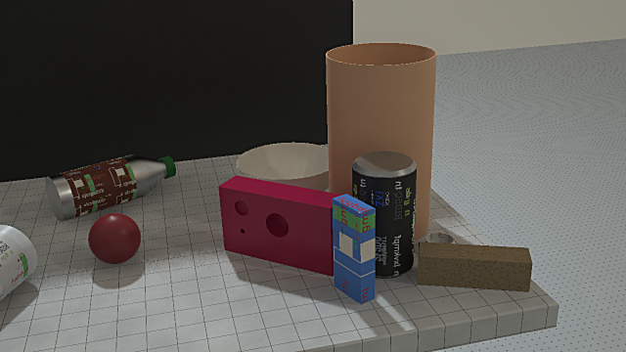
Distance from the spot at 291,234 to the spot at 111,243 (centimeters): 19.6
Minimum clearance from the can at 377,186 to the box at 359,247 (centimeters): 1.8
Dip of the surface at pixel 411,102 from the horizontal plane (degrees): 90
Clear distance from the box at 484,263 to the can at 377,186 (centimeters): 0.5
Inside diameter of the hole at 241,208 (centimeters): 1.8
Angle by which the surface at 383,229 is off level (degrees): 90
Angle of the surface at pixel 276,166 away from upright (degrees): 36
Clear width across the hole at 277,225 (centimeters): 2.9
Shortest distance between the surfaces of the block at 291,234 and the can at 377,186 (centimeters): 0.8
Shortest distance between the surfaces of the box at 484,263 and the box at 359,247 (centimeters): 5.2
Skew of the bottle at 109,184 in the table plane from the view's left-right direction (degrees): 39
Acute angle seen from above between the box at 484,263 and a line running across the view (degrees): 10
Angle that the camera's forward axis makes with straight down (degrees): 67
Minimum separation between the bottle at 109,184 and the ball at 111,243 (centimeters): 9.5
